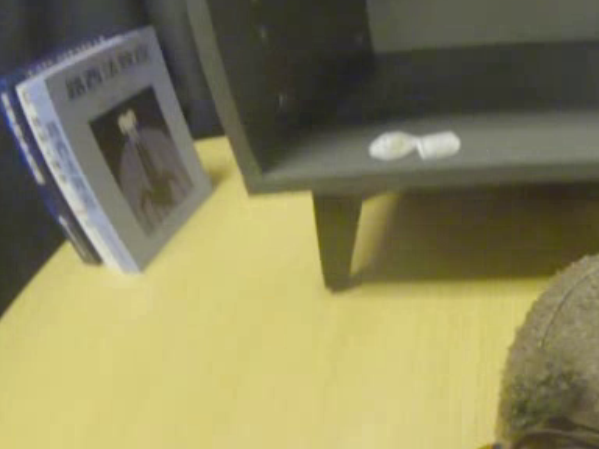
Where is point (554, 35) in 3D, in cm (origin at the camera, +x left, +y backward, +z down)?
(-25.2, -46.7, -24.3)

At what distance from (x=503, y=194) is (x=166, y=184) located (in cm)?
37.5

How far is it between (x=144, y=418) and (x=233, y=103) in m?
0.269

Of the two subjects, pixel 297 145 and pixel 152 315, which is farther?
pixel 152 315

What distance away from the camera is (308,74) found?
0.400m

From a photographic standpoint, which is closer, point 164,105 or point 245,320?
point 245,320

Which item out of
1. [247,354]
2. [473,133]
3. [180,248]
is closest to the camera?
[473,133]

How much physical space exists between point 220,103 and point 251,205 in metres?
0.282

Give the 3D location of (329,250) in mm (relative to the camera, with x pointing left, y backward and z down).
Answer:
(-24, -404, 23)

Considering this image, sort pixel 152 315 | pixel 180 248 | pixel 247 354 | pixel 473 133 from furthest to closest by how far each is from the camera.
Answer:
pixel 180 248 > pixel 152 315 > pixel 247 354 > pixel 473 133

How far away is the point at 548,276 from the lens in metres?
0.349

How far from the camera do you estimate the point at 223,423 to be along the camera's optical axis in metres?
0.341

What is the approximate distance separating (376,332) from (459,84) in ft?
0.787

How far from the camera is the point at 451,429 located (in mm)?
276

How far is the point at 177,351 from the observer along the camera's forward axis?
42.0 centimetres

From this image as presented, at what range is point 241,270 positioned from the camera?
0.489 m

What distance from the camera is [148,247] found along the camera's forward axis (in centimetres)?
56.1

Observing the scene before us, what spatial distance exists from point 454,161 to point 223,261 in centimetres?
29.4

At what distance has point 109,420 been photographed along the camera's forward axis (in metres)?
0.378

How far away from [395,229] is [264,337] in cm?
16.0

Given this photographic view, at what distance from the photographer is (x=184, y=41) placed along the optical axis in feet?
2.691

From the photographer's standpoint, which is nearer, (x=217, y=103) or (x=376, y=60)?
(x=217, y=103)

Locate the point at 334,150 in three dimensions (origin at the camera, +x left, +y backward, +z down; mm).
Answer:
(-22, -342, -56)
